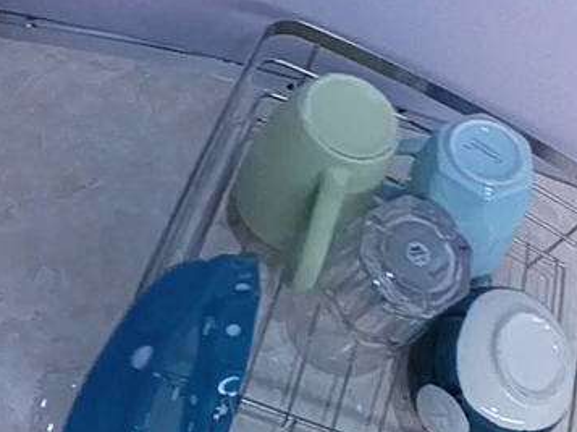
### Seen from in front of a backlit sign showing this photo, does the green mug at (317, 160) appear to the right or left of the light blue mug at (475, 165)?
left

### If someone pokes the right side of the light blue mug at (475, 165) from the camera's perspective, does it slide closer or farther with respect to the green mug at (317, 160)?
closer

